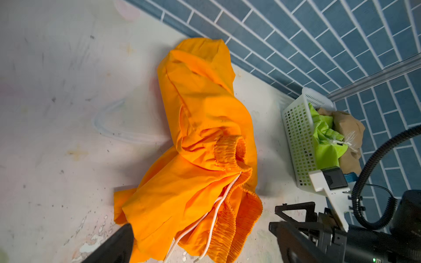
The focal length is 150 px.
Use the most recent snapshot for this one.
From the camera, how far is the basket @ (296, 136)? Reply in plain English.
Around 19.8 inches.

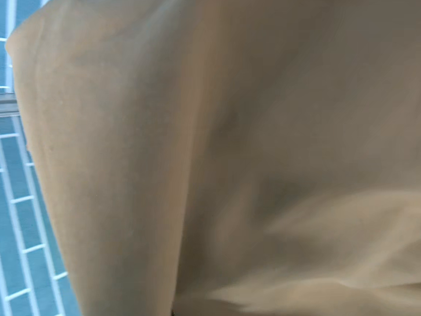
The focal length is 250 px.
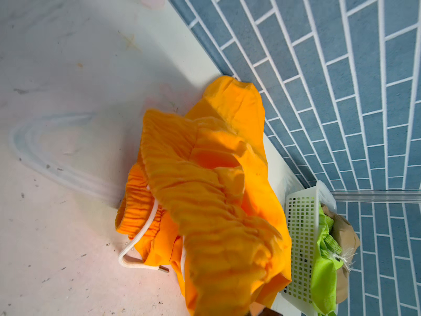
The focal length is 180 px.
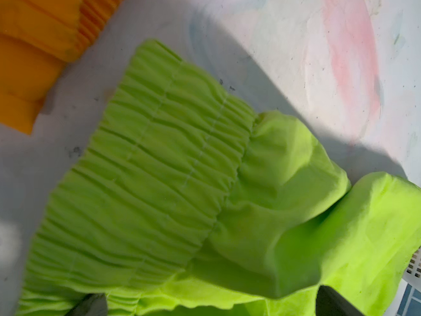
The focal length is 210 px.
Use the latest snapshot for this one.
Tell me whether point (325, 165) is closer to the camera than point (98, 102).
no

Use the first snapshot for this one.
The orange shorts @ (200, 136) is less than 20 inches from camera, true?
yes

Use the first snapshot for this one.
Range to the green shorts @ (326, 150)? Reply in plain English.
15.6 inches.

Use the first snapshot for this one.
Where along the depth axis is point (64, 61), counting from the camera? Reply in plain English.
9.7 inches.

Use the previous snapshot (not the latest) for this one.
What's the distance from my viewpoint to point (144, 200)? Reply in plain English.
The camera is 7.1 inches from point (144, 200).

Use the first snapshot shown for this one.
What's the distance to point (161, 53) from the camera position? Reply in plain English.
Point (161, 53) sits about 14.1 inches away.

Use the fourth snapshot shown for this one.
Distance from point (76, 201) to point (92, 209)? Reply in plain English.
It comes to 0.2 inches.

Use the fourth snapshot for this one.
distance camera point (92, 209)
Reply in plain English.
The camera is 3.1 inches from point (92, 209).

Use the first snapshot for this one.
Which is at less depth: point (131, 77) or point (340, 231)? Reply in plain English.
Point (340, 231) sits closer.

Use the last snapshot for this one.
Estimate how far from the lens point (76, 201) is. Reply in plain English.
The camera is 3.0 inches from point (76, 201).

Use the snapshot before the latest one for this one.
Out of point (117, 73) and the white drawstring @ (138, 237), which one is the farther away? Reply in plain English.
I'd go with point (117, 73).

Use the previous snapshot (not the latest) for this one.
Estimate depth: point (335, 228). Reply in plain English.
Roughly 20.8 inches from the viewpoint.

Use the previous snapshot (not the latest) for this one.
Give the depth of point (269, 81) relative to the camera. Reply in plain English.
Point (269, 81) sits about 15.6 inches away.

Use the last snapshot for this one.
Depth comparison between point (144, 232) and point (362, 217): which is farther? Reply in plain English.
Point (362, 217), by depth.

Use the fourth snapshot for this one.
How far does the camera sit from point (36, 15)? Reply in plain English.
Approximately 2.6 inches.

